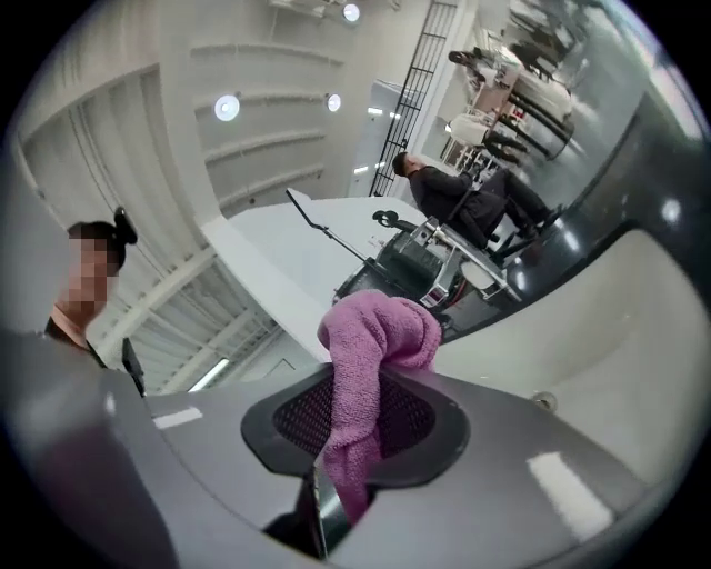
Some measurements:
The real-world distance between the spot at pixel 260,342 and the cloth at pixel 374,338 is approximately 4.5m.
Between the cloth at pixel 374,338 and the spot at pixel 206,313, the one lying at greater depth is the spot at pixel 206,313.
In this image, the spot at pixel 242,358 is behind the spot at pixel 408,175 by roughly 2.1m.
